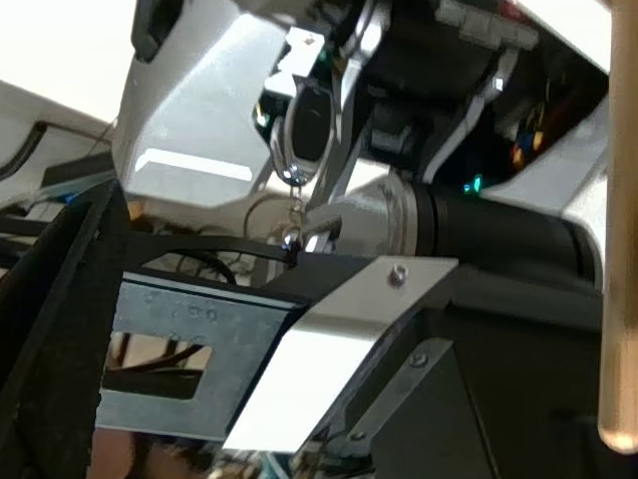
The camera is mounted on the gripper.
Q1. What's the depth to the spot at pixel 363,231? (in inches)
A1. About 20 inches.

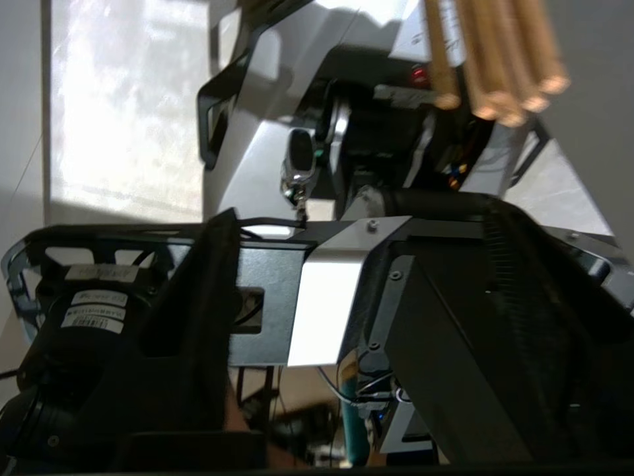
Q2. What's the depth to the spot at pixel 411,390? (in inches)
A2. About 15 inches.

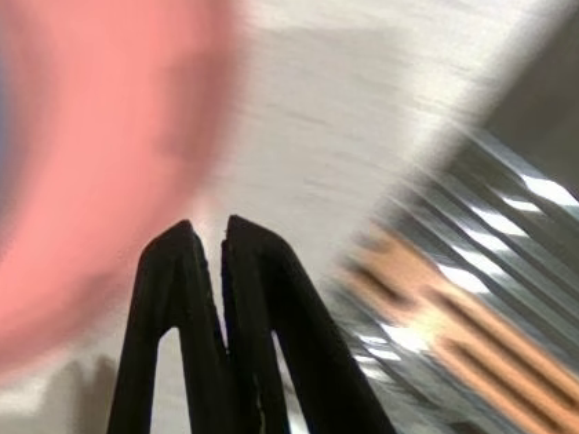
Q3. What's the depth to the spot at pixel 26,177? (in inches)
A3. About 10 inches.

